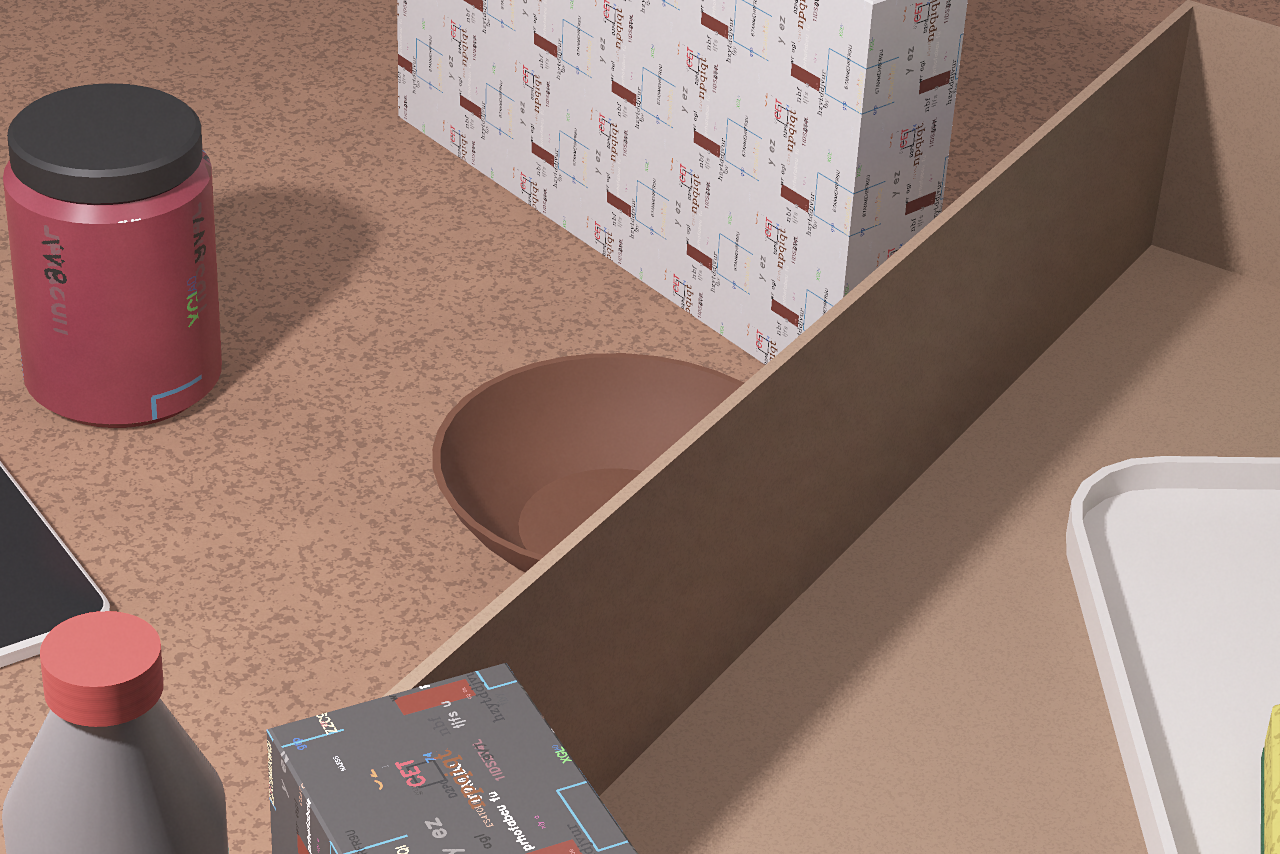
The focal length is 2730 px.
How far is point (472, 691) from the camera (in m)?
0.63
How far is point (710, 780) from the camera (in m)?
0.92
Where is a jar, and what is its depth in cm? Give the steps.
Location: (113, 254)
Edges: (101, 83), (123, 427)
Span in pixels = sqrt((123 - 101)^2 + (427 - 83)^2) = 345 px
True span ≈ 13.3 cm
Distance from the camera = focal length * true span / span in pixels = 2730 * 13.3 / 345 = 105.2 cm
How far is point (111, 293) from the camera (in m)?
1.03
